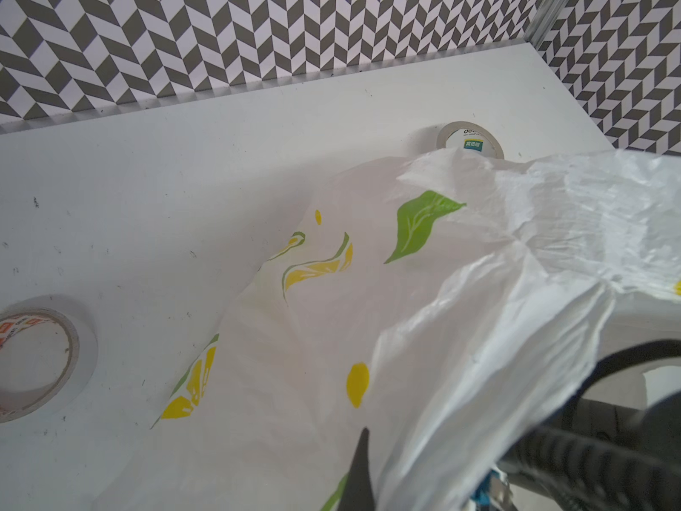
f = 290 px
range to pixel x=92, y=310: 31.6 centimeters
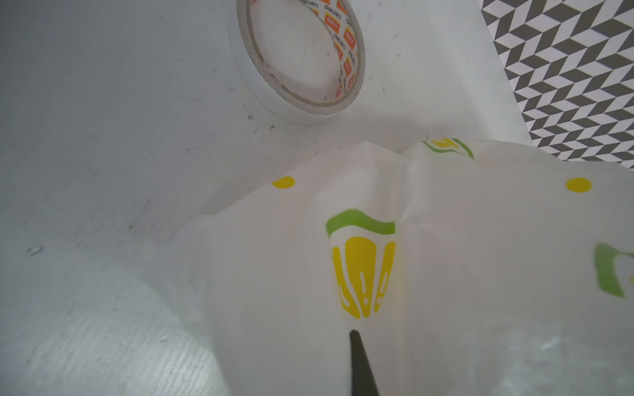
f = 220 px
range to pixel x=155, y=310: 12.7 centimeters
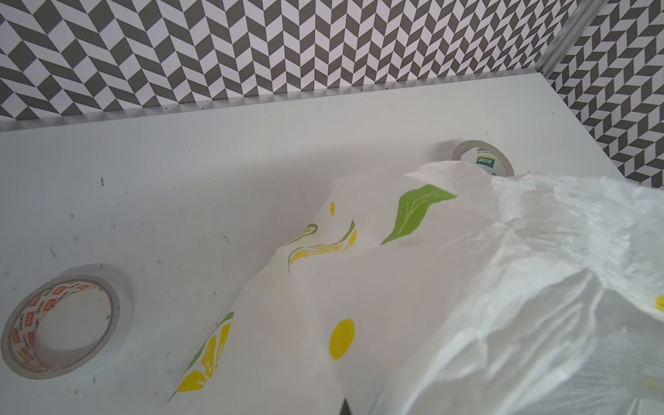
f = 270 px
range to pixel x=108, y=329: 28.7 centimeters
